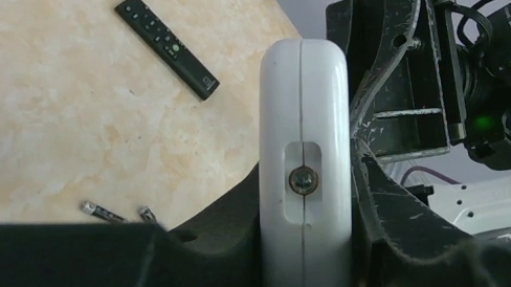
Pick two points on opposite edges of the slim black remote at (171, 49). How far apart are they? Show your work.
Physical size ≈ 15.1 cm
Opposite edges: (123, 1), (213, 92)
Size in pixels = √((213 - 123)² + (92 - 1)²) = 128 px
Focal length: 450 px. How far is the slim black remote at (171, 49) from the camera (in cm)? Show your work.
Depth = focal length · physical size / size in pixels = 450 · 15.1 / 128 = 53.1 cm
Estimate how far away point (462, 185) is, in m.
0.564
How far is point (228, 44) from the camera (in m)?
0.663
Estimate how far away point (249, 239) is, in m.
0.078
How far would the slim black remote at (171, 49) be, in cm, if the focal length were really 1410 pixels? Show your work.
Depth = focal length · physical size / size in pixels = 1410 · 15.1 / 128 = 166.3 cm
